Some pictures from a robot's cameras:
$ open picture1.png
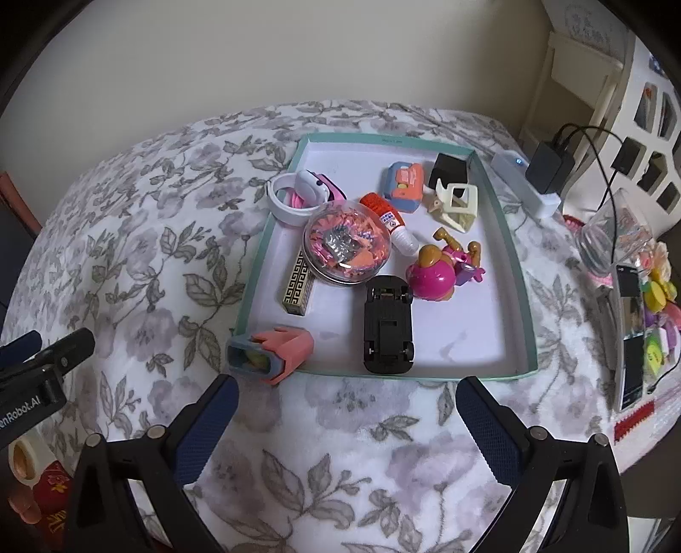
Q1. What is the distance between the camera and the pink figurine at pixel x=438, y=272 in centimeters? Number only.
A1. 18.0

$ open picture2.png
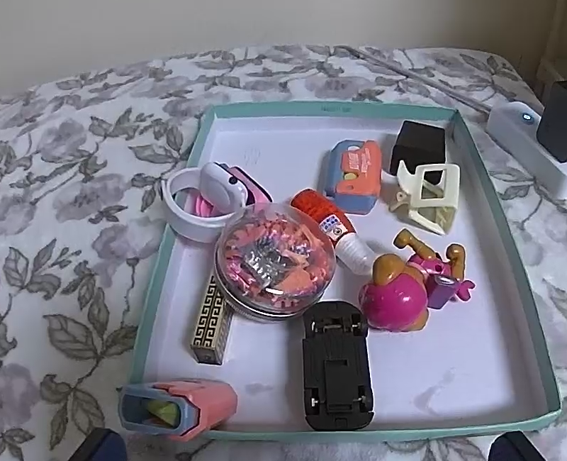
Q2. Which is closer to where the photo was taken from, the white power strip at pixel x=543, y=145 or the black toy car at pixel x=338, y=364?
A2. black toy car

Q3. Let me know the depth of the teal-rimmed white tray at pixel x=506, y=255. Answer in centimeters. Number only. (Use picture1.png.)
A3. 21.6

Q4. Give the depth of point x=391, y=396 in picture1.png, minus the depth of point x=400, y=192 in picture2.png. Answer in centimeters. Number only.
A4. -12.5

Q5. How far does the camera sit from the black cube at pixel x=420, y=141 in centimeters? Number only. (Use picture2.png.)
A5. 33.6

